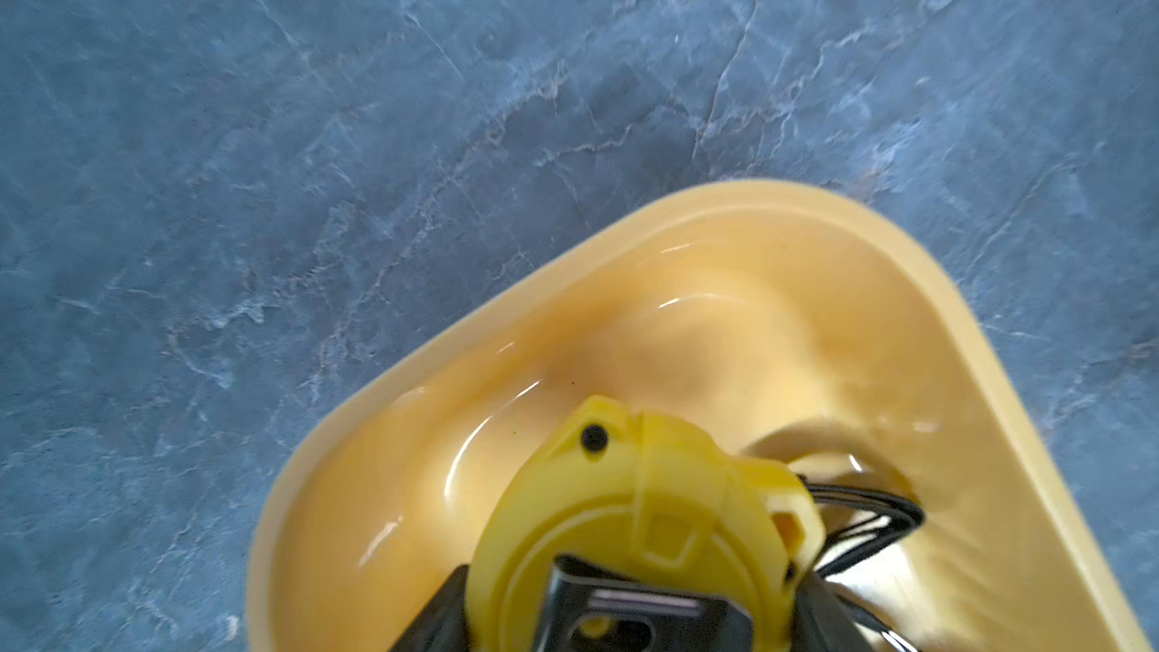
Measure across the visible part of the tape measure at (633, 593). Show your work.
Real span ≈ 5.6 cm
Edge pixels: (478, 545), (791, 643)
Span in pixels = √((791 - 478)² + (643 - 545)²) = 328 px
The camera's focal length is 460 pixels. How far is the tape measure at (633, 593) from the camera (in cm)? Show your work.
Depth = focal length · real span / span in pixels = 460 · 5.6 / 328 = 7.9 cm
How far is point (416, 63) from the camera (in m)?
0.151
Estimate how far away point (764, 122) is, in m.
0.150
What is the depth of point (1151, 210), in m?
0.150
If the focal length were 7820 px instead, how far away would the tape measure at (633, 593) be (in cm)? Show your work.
Depth = focal length · real span / span in pixels = 7820 · 5.6 / 328 = 133.5 cm
